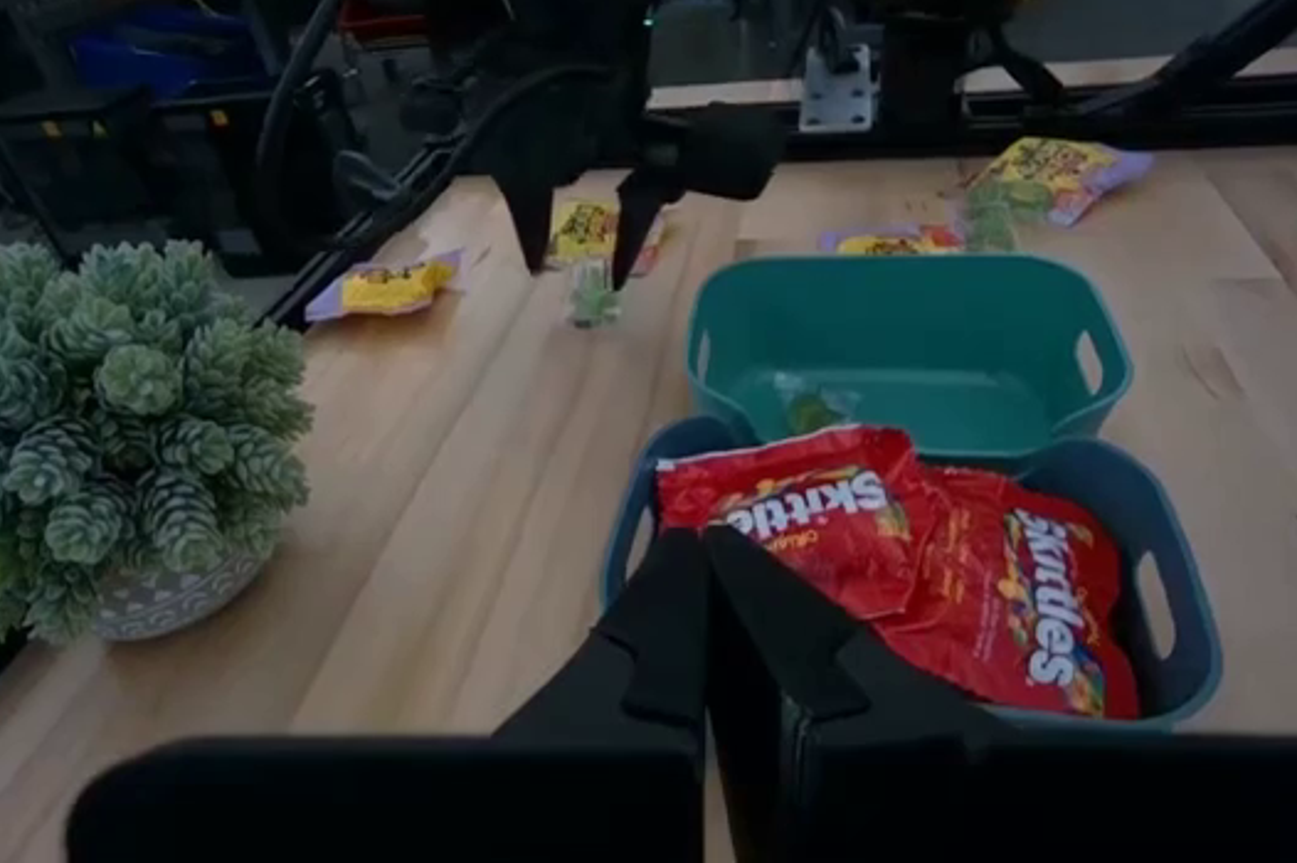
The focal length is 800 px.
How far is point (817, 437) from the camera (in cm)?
25.9
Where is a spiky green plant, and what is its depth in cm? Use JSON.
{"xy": [70, 457], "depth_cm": 23.2}
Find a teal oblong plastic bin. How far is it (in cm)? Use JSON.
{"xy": [940, 334], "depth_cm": 35.1}
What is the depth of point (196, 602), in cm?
29.0
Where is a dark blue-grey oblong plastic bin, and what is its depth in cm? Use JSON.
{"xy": [1078, 469], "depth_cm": 24.9}
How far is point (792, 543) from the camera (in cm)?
22.9
